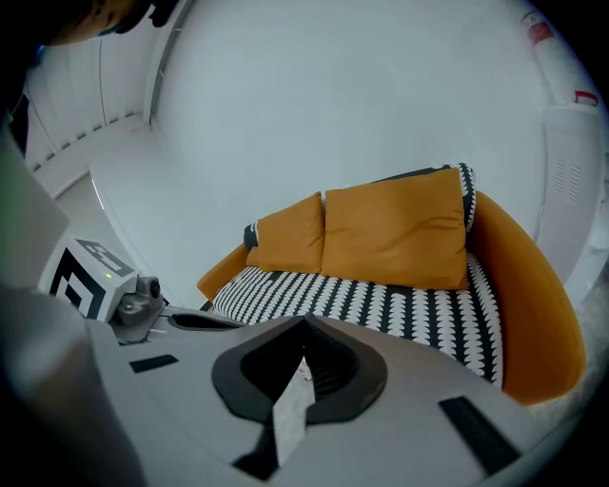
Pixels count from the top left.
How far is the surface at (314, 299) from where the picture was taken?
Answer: Approximately 54.2 centimeters
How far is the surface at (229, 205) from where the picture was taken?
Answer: Approximately 111.6 centimeters
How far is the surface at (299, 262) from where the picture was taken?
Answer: Approximately 69.6 centimeters
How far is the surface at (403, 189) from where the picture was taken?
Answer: Approximately 38.4 centimeters
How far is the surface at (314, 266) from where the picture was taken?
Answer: Approximately 65.1 centimeters
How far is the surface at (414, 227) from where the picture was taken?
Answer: Approximately 35.5 centimeters
